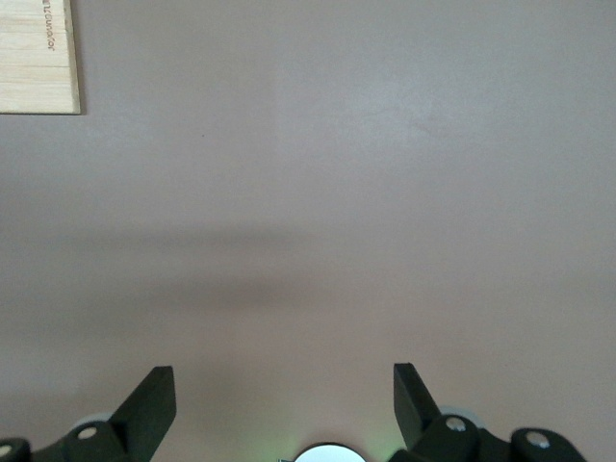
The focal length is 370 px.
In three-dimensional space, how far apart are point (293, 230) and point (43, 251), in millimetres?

417 millimeters.

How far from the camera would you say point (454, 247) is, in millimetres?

583 millimeters.

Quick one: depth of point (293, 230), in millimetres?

588 millimeters.

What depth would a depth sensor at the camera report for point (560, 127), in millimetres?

542 millimeters.

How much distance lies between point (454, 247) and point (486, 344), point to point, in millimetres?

175 millimeters.

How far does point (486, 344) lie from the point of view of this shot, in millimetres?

611 millimeters.

